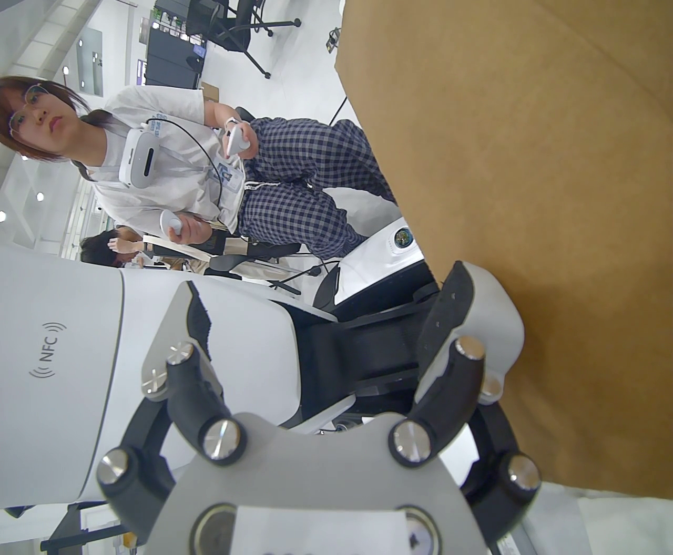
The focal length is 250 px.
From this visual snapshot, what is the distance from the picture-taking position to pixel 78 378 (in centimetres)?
16.3

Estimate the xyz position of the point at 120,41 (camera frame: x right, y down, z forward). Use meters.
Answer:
(-3.464, -3.764, 3.733)

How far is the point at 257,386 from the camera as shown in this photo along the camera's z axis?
26.2 cm

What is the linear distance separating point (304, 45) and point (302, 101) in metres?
0.466

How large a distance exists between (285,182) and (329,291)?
37.2 cm

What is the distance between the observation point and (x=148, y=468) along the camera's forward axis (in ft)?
0.201

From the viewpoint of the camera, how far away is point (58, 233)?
10.766 feet

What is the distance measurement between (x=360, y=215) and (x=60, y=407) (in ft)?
3.533

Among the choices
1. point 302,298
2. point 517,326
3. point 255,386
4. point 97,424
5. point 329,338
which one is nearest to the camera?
point 517,326

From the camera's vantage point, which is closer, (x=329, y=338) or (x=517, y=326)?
(x=517, y=326)

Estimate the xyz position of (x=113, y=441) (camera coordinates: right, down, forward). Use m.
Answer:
(-0.158, 0.127, 0.170)

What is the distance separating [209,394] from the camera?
0.069 meters

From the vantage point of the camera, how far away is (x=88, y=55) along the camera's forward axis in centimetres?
368.7

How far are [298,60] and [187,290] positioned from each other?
233.1 centimetres

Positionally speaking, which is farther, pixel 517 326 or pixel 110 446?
pixel 110 446

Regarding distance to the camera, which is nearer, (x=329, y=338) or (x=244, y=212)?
(x=329, y=338)

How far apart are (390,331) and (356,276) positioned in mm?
175

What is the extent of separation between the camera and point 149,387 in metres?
0.074

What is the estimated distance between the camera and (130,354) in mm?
190

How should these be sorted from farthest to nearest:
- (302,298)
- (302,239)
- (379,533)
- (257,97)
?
(257,97), (302,298), (302,239), (379,533)

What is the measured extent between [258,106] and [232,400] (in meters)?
2.732

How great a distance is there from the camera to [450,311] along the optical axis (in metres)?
0.087

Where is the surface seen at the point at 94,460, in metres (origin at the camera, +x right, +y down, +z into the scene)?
(-0.169, 0.140, 0.163)
